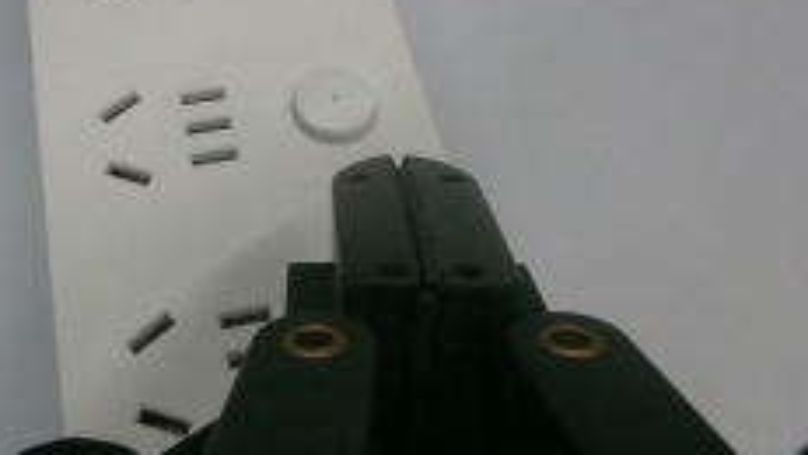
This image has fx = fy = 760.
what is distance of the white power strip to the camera About 0.136 meters.
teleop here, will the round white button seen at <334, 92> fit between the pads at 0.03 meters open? Yes.
